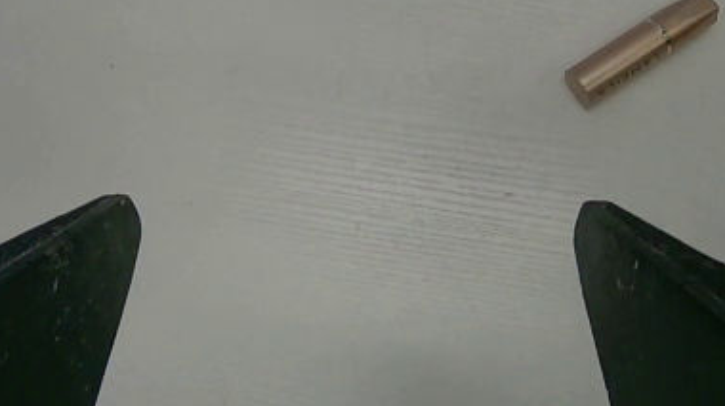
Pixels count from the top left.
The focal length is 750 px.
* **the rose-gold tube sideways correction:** 0.129 m right
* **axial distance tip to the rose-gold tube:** 0.177 m
